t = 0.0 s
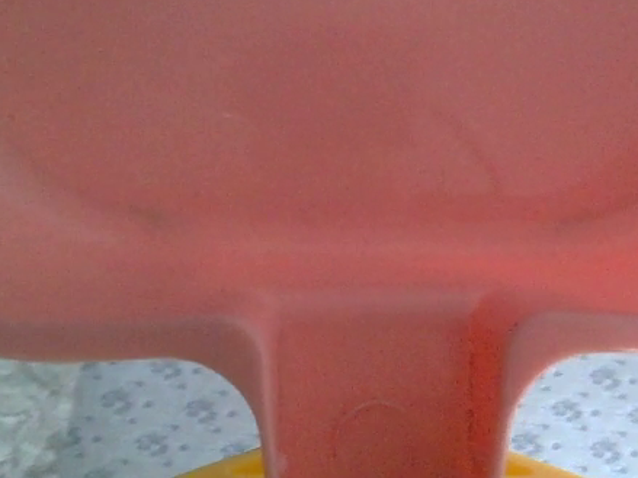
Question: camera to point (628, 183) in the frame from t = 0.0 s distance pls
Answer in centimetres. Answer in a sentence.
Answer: The photo places point (628, 183) in the frame from t = 0.0 s at a depth of 8.2 centimetres.

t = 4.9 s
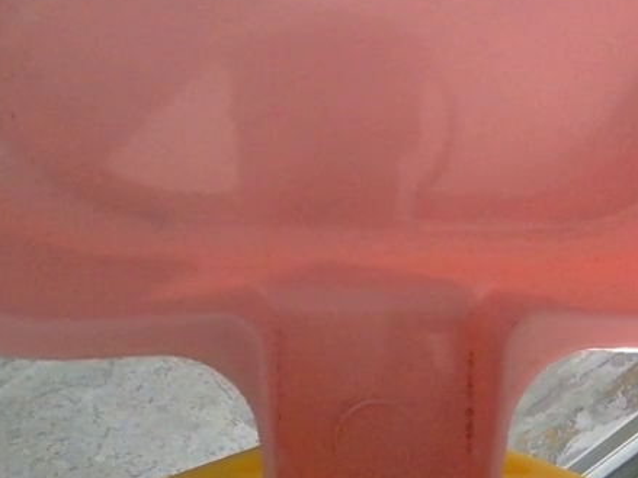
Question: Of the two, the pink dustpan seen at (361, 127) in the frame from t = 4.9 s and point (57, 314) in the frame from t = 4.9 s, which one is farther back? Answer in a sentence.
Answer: Ranking the pink dustpan seen at (361, 127) in the frame from t = 4.9 s and point (57, 314) in the frame from t = 4.9 s by depth, the farther comes out as the pink dustpan seen at (361, 127) in the frame from t = 4.9 s.

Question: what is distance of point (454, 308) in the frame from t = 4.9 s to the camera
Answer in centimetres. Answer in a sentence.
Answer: The depth of point (454, 308) in the frame from t = 4.9 s is 5.8 centimetres.

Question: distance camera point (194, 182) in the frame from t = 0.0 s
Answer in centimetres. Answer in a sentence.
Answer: In camera coordinates, point (194, 182) in the frame from t = 0.0 s has a depth of 8.5 centimetres.

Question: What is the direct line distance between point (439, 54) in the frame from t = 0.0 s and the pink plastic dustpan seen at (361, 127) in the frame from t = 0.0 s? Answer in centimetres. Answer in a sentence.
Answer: The vector from point (439, 54) in the frame from t = 0.0 s to the pink plastic dustpan seen at (361, 127) in the frame from t = 0.0 s has a length of 1.6 centimetres.

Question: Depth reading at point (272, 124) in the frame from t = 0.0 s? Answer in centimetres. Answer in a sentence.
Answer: The camera is separated from point (272, 124) in the frame from t = 0.0 s by 8.5 centimetres.

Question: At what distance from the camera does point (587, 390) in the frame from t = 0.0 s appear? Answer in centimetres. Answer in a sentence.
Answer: Along the camera's viewing axis, point (587, 390) in the frame from t = 0.0 s is 88.8 centimetres out.

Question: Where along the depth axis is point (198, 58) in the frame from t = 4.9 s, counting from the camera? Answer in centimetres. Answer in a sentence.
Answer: Point (198, 58) in the frame from t = 4.9 s is at a depth of 8.2 centimetres.

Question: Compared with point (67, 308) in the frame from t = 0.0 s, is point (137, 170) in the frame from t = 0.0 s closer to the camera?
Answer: No

